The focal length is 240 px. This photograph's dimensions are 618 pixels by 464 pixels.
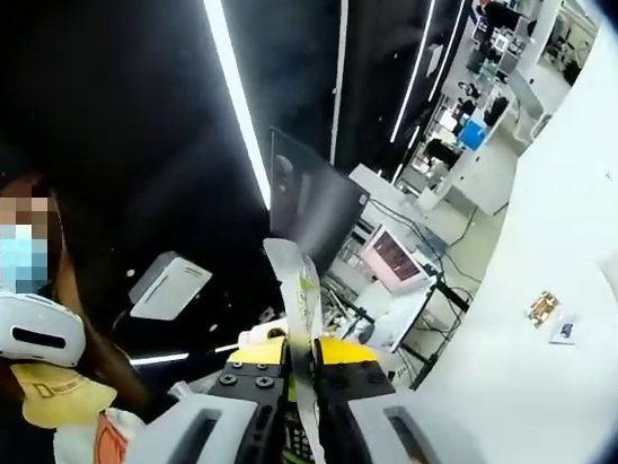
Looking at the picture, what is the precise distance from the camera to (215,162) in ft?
7.58

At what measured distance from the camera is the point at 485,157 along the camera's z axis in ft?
6.47

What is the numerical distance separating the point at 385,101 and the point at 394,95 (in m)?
0.34

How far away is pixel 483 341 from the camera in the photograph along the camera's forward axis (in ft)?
1.26

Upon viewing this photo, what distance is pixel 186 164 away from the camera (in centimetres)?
205.5

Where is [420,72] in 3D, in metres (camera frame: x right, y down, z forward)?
(2.466, -3.490, 3.965)

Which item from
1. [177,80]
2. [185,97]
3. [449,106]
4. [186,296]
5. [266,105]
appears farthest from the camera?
[449,106]

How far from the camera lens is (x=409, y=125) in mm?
5078

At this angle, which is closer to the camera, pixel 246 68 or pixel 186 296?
pixel 246 68

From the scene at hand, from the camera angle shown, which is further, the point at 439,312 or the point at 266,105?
the point at 266,105

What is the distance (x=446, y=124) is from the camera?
4667mm

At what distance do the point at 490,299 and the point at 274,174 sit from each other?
78.7 centimetres

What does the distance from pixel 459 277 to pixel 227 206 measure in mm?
3012

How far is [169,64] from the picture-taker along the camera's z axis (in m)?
1.28

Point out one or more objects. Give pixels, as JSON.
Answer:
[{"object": "sachet", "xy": [303, 300]}, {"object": "table", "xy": [576, 221]}, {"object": "gold packet", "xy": [541, 306]}]

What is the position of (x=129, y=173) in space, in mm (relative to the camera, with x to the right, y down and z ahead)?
(-1567, -518, 1606)

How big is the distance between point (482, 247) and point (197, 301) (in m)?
4.25

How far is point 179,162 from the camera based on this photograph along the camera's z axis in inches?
77.90
